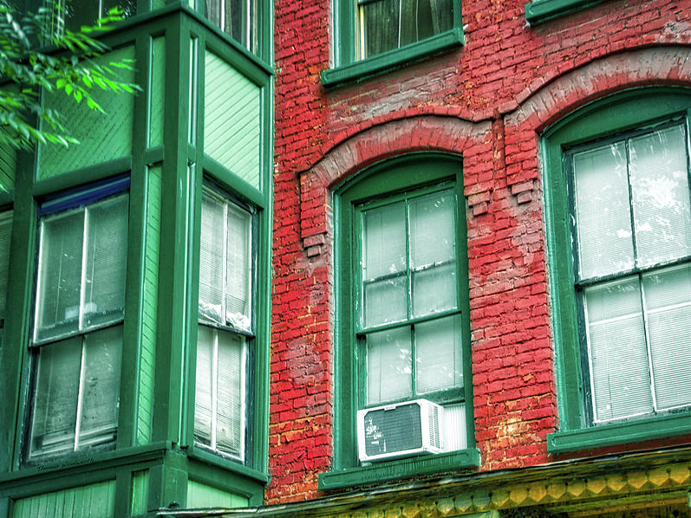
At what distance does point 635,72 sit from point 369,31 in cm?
284

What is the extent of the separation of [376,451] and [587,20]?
381 cm

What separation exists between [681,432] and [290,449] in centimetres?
320

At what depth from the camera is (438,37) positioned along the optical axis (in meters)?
10.2

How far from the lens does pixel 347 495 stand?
8258 mm

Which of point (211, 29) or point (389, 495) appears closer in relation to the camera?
point (389, 495)

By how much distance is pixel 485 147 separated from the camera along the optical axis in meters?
9.62

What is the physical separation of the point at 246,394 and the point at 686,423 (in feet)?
11.9

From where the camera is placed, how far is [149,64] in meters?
10.0

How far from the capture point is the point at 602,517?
822 cm

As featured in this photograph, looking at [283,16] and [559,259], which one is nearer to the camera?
[559,259]

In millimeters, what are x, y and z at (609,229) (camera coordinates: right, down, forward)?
(1986, -225, 8959)

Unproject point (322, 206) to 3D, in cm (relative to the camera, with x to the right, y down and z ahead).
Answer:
(-20, -45, 1028)

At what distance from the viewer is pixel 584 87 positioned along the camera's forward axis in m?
9.26

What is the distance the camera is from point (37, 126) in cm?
1033

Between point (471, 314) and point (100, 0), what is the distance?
176 inches

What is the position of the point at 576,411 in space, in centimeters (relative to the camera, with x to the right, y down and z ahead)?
(167, 110, 859)

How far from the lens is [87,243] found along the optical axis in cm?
987

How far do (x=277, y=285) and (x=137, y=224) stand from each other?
1.40m

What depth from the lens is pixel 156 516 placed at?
863cm

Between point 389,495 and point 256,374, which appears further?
point 256,374
